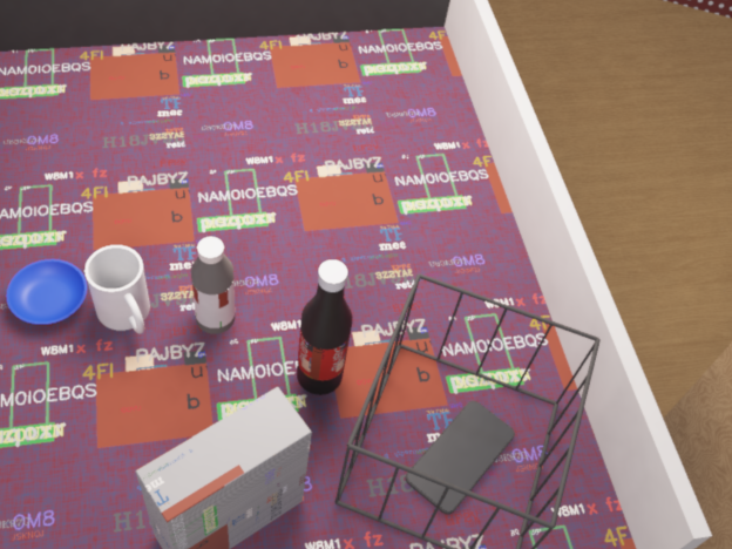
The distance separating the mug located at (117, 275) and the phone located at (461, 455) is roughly 0.50 m.
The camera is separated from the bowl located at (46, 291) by 1.13 m.
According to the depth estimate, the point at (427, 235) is 1.25 m from the camera.
